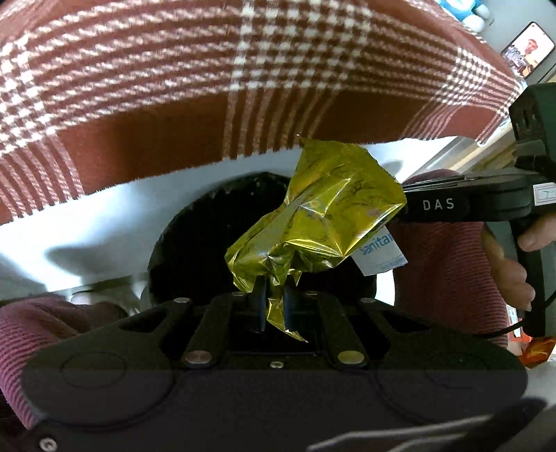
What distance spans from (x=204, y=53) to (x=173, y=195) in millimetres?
242

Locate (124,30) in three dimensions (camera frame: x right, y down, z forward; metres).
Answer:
(-0.076, -0.095, 0.087)

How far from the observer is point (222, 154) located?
0.21m

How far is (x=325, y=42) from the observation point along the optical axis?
5.36 inches

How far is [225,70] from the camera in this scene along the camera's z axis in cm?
13.8

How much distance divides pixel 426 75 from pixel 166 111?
0.22 meters

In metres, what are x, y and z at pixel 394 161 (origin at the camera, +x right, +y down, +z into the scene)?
(0.229, -0.111, 0.458)

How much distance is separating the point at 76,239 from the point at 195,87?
365 millimetres

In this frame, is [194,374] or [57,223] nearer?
[194,374]

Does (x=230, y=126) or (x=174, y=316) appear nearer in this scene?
(x=174, y=316)

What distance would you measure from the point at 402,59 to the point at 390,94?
0.128ft

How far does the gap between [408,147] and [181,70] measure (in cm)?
42.8

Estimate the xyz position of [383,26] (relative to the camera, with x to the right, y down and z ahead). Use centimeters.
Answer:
(7.5, -13.4, 13.2)

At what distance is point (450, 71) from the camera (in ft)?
0.59

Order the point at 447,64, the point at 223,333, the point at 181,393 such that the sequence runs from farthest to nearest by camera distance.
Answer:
1. the point at 447,64
2. the point at 223,333
3. the point at 181,393

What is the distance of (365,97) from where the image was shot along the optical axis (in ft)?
0.63

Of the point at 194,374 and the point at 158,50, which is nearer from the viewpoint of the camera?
the point at 194,374

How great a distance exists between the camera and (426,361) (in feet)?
0.17

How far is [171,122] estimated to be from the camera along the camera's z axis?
15.8cm

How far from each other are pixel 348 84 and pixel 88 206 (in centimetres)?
34.1

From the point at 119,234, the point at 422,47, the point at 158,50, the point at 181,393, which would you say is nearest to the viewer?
the point at 181,393

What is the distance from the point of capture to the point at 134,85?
120 millimetres

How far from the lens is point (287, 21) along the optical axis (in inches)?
4.59
